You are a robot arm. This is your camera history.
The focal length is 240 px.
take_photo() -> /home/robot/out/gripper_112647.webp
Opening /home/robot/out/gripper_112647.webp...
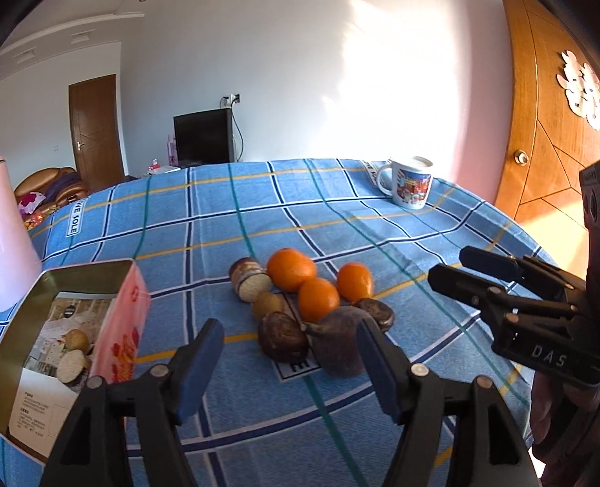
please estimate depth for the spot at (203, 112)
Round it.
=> About 58 in.
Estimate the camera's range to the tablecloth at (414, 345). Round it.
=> I'd say 7 in.
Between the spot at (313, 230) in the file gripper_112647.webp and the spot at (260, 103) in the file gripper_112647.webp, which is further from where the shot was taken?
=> It would be the spot at (260, 103) in the file gripper_112647.webp.
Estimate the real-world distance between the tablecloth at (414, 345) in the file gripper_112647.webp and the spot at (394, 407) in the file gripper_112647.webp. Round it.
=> About 5 in apart.
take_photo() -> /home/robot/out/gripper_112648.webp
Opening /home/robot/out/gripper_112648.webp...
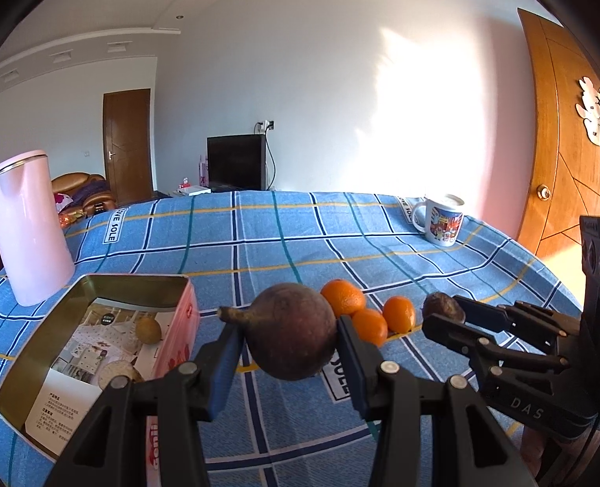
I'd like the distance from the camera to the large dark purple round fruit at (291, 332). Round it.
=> I'd say 4 in.
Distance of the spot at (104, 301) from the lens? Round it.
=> It's about 8 in away.
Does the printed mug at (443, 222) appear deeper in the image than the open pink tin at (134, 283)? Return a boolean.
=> True
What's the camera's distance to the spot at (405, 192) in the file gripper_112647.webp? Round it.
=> Close to 17 in.
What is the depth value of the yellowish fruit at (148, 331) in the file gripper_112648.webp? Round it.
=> The depth is 7 in.
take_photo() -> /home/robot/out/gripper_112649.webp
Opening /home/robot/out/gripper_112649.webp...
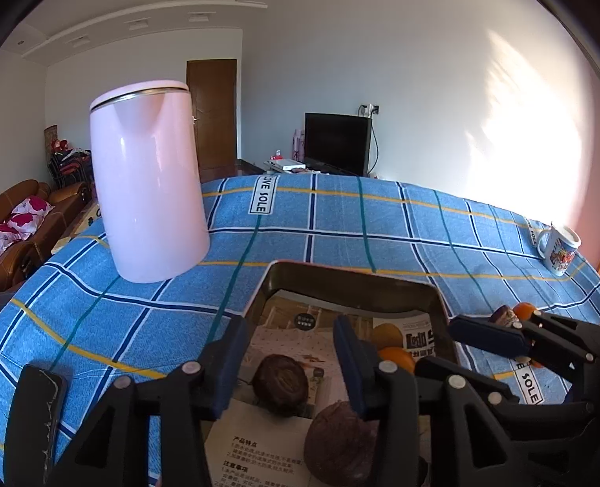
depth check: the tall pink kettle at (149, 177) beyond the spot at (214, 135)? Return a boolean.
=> False
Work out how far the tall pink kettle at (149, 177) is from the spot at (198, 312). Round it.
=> Approximately 5 in.
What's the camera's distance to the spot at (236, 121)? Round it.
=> The depth is 151 in.
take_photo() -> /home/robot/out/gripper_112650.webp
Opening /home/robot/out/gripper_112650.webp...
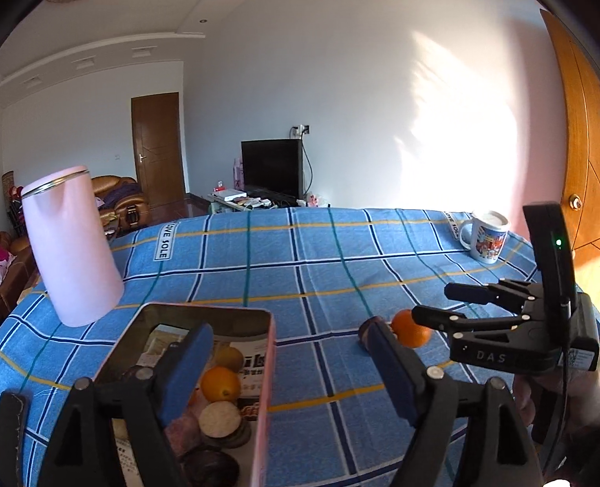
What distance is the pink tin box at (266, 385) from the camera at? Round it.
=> About 6 in from the camera.
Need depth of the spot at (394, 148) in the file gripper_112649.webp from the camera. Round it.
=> Looks like 57 in.
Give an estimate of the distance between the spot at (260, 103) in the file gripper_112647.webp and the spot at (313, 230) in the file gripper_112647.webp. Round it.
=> roughly 56 in
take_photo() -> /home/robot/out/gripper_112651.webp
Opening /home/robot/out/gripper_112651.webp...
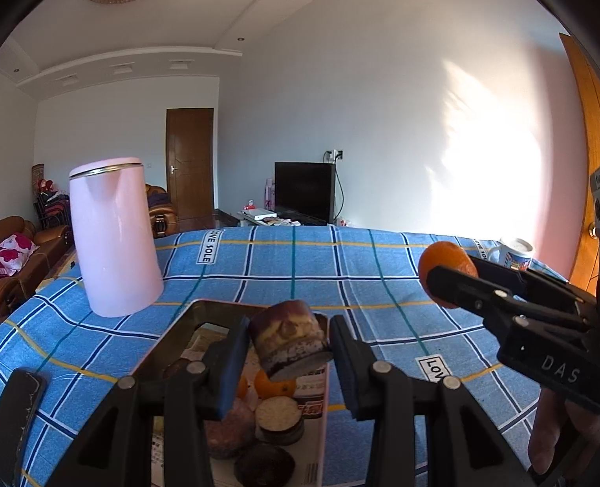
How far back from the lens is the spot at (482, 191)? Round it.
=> Approximately 37 in.
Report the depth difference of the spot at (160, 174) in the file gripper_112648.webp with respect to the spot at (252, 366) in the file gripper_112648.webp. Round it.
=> The gap is 132 in.
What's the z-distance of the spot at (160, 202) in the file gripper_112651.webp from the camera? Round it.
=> Looks like 116 in.
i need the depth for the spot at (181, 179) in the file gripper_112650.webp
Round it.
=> Looks like 154 in.
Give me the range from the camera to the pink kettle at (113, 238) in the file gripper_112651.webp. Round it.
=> About 9 in.
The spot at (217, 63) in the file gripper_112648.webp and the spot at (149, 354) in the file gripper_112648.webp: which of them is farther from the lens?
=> the spot at (217, 63) in the file gripper_112648.webp
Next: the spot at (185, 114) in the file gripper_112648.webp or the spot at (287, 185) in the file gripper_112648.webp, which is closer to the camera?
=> The nearer one is the spot at (287, 185) in the file gripper_112648.webp.
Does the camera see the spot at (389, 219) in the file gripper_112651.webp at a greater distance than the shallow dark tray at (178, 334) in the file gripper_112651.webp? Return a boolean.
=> True
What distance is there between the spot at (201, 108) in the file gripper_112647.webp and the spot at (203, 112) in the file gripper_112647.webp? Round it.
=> Just about 14 in.
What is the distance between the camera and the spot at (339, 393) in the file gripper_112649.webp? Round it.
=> Depth: 6 in.
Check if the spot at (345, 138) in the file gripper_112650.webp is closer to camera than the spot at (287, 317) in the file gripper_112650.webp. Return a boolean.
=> False
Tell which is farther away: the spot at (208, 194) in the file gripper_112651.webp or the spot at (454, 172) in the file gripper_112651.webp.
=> I think the spot at (208, 194) in the file gripper_112651.webp.
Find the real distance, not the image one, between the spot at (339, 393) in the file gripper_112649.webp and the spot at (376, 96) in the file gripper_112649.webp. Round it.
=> 72 in or so.
